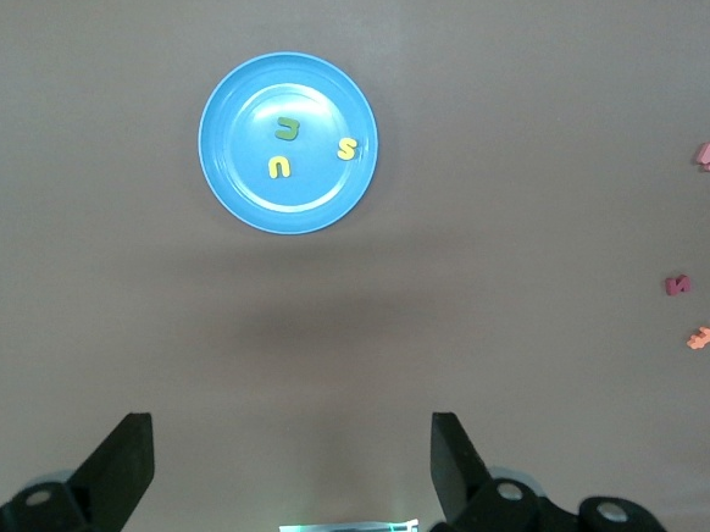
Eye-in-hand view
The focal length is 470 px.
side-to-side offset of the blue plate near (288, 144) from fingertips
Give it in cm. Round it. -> 3 left
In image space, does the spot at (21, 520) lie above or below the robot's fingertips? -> below
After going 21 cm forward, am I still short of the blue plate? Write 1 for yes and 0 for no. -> 1
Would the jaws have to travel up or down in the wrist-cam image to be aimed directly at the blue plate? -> up
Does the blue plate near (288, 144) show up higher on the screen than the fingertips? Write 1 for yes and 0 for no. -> 1
